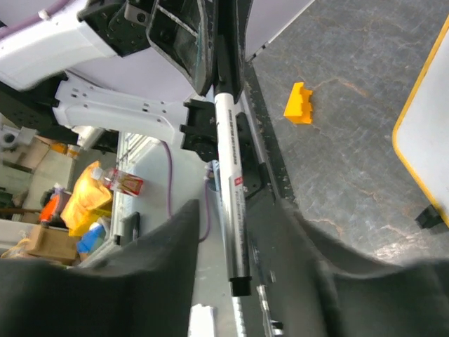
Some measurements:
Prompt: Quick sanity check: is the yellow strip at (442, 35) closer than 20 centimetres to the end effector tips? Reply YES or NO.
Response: NO.

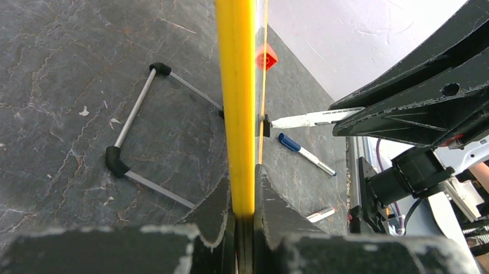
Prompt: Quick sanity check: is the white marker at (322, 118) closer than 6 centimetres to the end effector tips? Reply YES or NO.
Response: NO.

